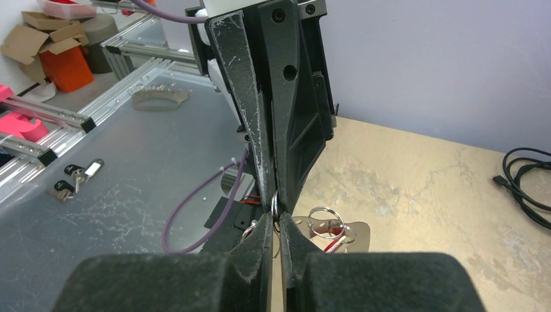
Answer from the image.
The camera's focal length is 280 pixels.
> For this image, determine the depth of point (434, 213). No need to be exact.
It's about 492 mm away.
> What's the distance from my viewpoint to point (91, 128)? No need to be exact.
650 mm or so.
> Which of the two, point (62, 47) or point (372, 48), is further from the camera?
Point (62, 47) lies farther out.
> Is point (262, 60) further away from the camera than point (28, 62)?
no
